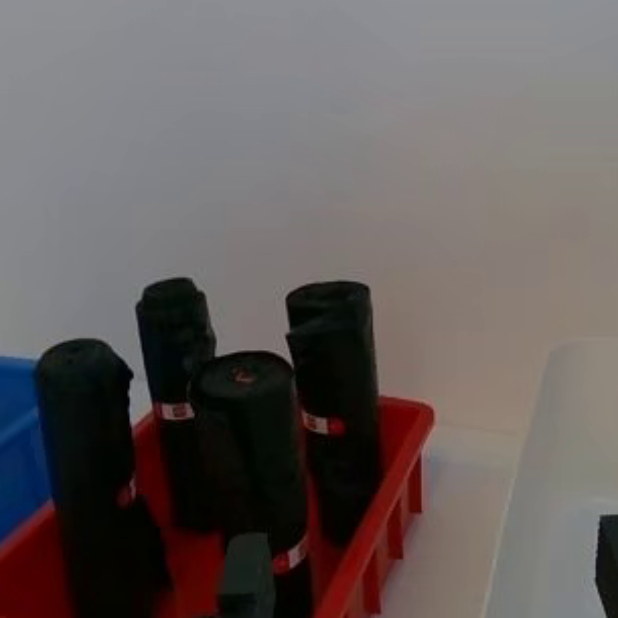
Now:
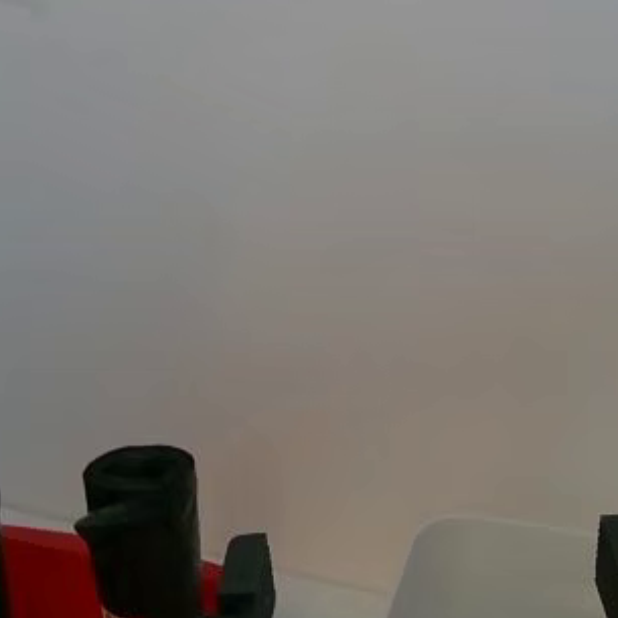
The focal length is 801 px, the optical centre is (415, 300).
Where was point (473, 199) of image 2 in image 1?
[576, 71]
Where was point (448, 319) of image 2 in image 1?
[561, 180]
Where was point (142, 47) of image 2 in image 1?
out of view
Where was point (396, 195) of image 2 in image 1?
[509, 75]
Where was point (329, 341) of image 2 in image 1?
[458, 210]
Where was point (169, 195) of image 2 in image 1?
[315, 97]
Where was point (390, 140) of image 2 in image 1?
[501, 27]
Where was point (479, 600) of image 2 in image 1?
[604, 411]
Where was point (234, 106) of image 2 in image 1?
[366, 13]
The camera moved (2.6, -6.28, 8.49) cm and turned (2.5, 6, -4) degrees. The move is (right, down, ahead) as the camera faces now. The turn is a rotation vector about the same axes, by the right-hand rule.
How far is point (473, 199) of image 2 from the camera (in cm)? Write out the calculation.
In image 1: (576, 71)
Lens distortion: small
Corrected for the turn = (576, 71) rotated by (-2.5, -6, 4) degrees = (503, 120)
Parallax in y = 120 − 199 = -79 px
Pixels from centre = 120 − 300 = -180 px
Depth = (focal length × move down − pixels from centre × move ahead) ÷ parallax = (801 × (-6.28) − (-180) × 8.49) ÷ (-79) = (-5030.28 − (-1528.2)) ÷ (-79) = -3502.08 ÷ (-79) = 44.3 cm
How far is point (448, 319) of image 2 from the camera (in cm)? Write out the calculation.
In image 1: (561, 180)
Lens distortion: small
Corrected for the turn = (561, 180) rotated by (-2.5, -6, 4) degrees = (482, 224)
Parallax in y = 224 − 319 = -95 px
Pixels from centre = 224 − 300 = -76 px
Depth = (focal length × move down − pixels from centre × move ahead) ÷ parallax = (801 × (-6.28) − (-76) × 8.49) ÷ (-95) = (-5030.28 − (-645.24)) ÷ (-95) = -4385.04 ÷ (-95) = 46.2 cm
